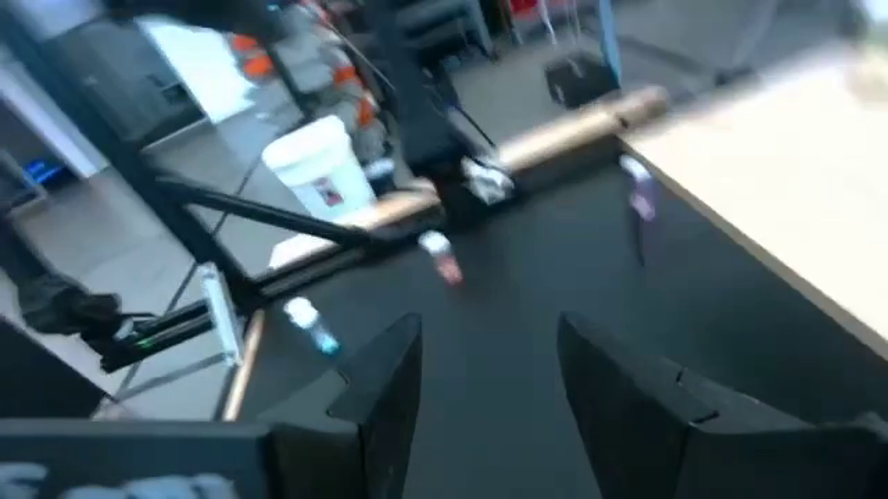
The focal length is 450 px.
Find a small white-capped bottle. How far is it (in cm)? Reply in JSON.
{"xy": [303, 313], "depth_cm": 52.6}
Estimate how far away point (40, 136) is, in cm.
470.9
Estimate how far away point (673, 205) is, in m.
0.52
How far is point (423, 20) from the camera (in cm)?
385.6
